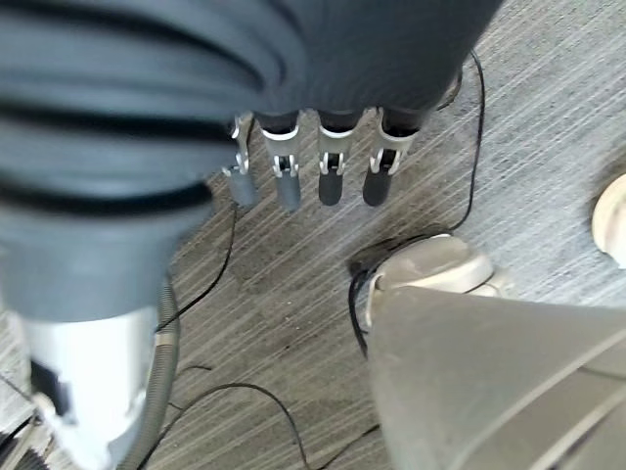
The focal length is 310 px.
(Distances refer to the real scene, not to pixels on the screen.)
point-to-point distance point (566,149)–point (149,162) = 0.591 meters
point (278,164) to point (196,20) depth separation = 0.115 meters
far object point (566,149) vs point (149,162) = Point (566,149)
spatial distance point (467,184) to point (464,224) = 0.062 meters
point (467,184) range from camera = 0.482 meters
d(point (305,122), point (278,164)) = 0.393 meters
